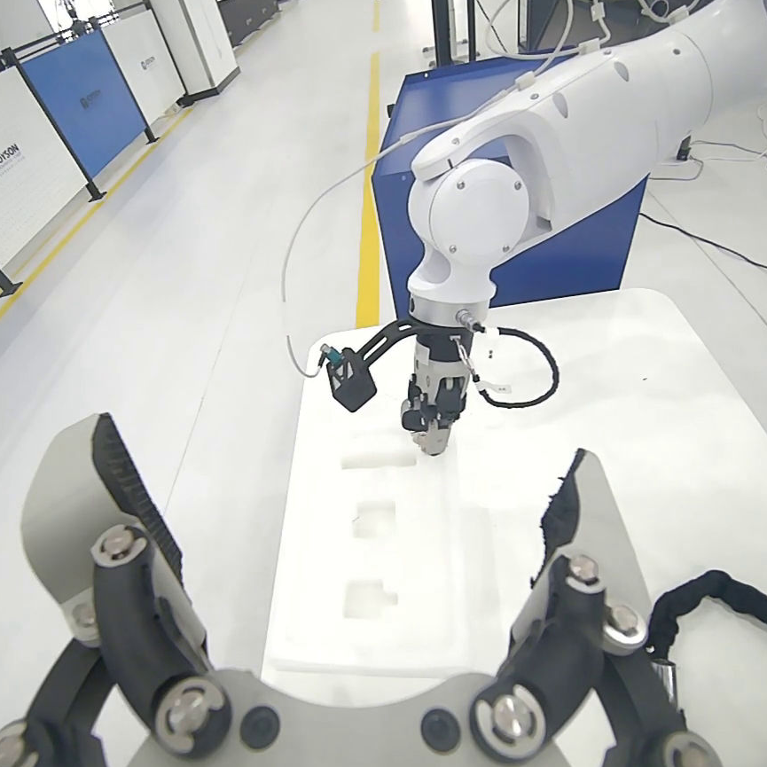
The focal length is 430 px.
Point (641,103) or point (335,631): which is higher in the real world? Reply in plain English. It's point (641,103).
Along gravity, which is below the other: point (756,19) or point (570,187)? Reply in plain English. It's point (570,187).
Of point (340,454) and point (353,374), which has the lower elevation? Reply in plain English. It's point (340,454).
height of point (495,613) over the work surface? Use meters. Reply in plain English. Its height is 0.000 metres.
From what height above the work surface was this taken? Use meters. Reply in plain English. It's 0.465 metres up.
